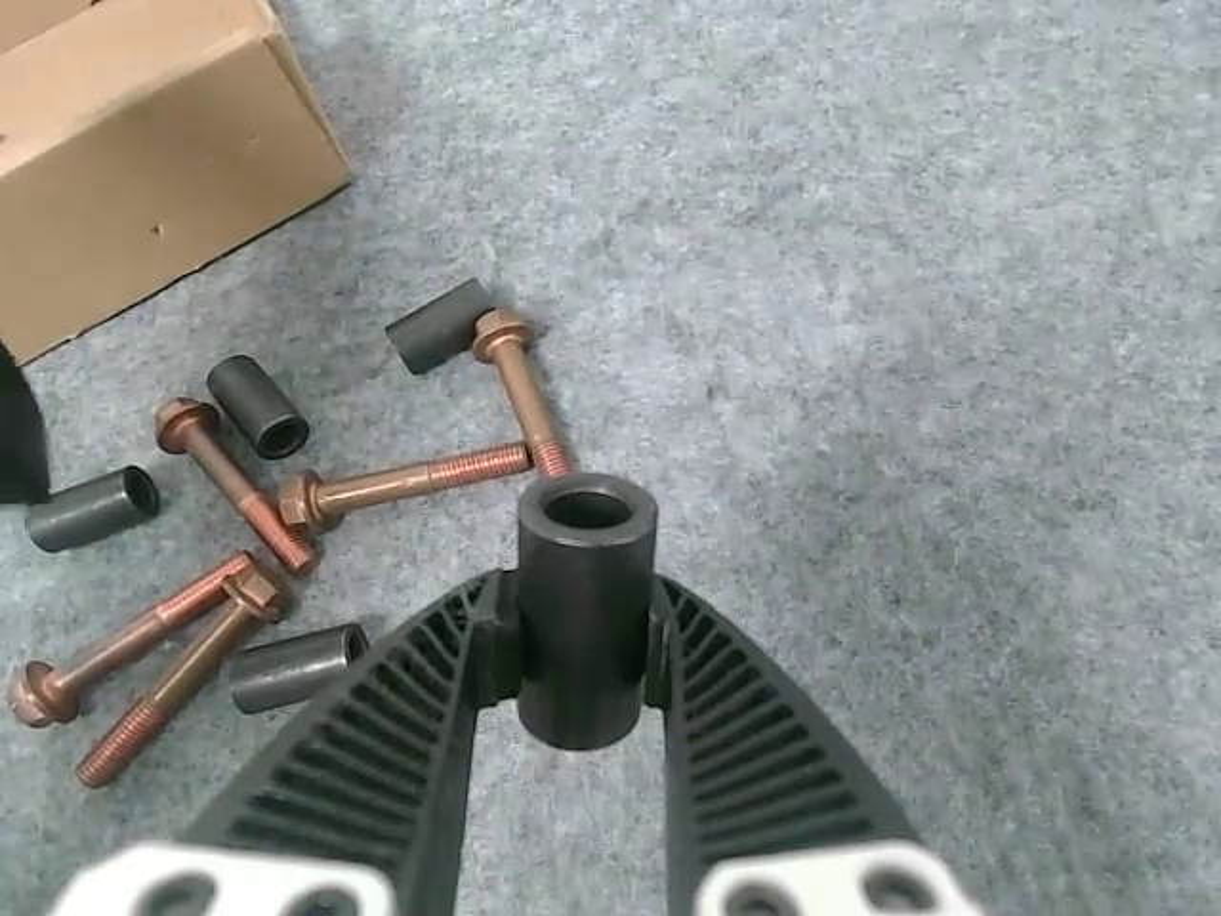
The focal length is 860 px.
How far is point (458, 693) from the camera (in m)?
0.104
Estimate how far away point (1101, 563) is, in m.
0.230
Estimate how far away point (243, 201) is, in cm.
30.5
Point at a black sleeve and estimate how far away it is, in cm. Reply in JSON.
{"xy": [588, 552], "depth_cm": 11.6}
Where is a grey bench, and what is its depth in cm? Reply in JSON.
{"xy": [916, 287], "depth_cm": 27.2}
